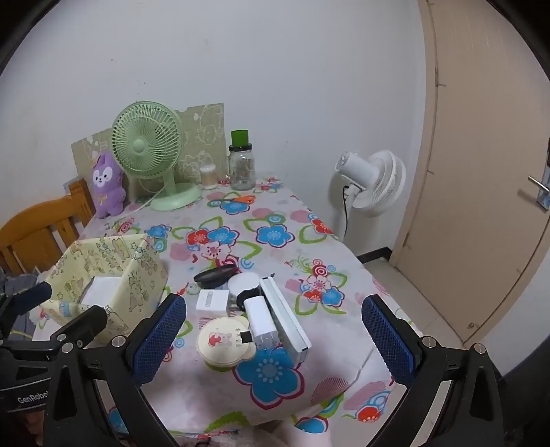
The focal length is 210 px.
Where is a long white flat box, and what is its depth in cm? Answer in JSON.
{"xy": [285, 320], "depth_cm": 23.5}
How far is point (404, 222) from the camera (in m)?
1.178
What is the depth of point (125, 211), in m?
0.576
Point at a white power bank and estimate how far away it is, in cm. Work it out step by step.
Pixel: (260, 318)
Edge pixels: (249, 327), (273, 319)
Size in the image = √((273 - 249)² + (327 - 319)²) = 25 px
True size ≈ 2.9 cm
Distance from the camera = focal length × true size / size in the image = 210 × 2.9 / 25 = 24.4 cm
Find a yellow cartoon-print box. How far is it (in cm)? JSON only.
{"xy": [138, 285], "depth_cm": 23.7}
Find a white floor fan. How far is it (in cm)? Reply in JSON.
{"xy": [373, 182], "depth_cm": 72.2}
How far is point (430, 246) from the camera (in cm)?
101.0
